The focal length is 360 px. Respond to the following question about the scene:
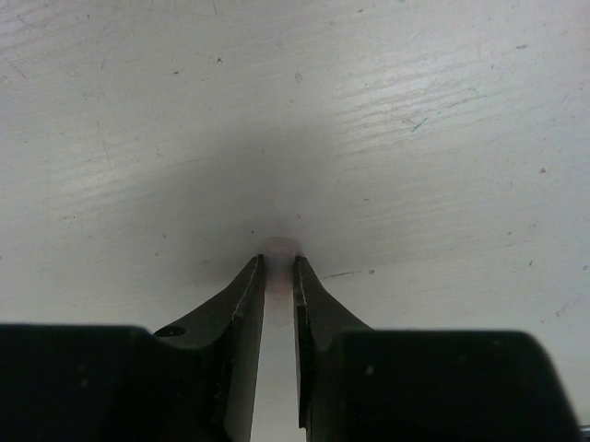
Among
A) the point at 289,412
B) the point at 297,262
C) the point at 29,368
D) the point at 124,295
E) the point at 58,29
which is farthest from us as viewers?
the point at 289,412

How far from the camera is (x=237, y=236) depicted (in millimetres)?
141

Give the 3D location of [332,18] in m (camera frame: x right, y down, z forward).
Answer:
(0.010, -0.058, 0.101)

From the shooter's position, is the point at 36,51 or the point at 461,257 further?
the point at 461,257

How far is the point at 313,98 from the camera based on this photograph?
113mm

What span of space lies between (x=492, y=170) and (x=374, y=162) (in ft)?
0.139

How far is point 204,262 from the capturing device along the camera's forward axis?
0.148 metres

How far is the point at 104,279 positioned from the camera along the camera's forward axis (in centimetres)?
15.3

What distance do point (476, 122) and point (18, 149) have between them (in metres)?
0.153

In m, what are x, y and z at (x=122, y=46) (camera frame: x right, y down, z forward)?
(-0.050, -0.053, 0.104)

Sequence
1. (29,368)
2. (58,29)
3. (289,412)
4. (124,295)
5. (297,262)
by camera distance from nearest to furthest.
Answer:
1. (29,368)
2. (58,29)
3. (297,262)
4. (124,295)
5. (289,412)

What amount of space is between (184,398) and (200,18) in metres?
0.097

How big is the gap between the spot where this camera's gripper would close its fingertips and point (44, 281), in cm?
10.2

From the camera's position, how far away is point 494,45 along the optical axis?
0.104 metres

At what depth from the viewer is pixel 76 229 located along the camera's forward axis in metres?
0.139

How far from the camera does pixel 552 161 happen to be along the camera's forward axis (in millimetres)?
124

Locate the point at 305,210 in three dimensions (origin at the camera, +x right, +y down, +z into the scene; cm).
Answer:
(0.4, -0.6, 13.5)

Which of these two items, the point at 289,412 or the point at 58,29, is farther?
the point at 289,412

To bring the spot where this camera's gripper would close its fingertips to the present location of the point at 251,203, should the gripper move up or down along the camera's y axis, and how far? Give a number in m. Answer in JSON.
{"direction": "up", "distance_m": 0.025}

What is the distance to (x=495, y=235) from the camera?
14.1 centimetres

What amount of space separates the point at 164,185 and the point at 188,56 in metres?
0.045

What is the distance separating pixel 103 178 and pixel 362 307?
117 mm

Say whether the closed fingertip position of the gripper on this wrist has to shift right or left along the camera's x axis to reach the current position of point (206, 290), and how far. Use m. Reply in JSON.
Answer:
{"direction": "left", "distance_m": 0.032}

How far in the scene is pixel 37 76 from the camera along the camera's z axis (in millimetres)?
108

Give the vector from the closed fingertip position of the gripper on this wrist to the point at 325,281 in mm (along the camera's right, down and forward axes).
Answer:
(19, 7, 4)

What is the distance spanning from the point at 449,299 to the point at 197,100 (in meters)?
0.131
